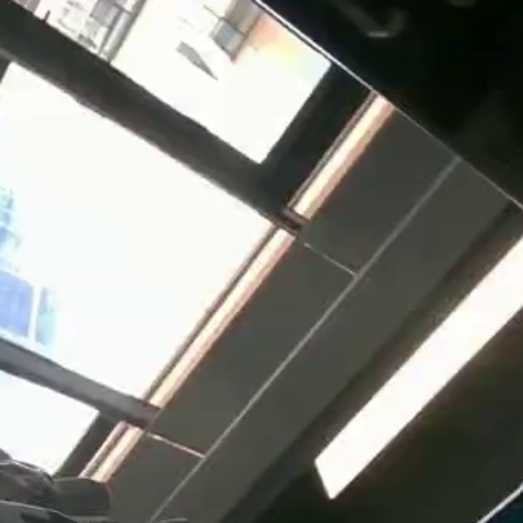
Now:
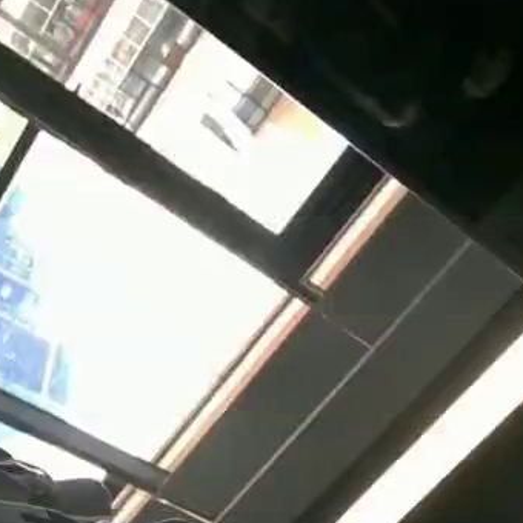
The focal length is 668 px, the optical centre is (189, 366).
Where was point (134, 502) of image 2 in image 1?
[127, 439]
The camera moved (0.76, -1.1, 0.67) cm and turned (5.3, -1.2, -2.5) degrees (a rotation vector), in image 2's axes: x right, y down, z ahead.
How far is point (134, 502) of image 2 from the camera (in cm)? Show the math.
Match in image 1: (127, 439)
Lens distortion: small
With the camera's turn undone = (127, 439) rotated by (-5.3, 1.2, 2.5) degrees = (136, 500)
Disparity in x = 136 - 134 = 2 px, too small to triangulate
Estimated depth ≈ 289.1 cm
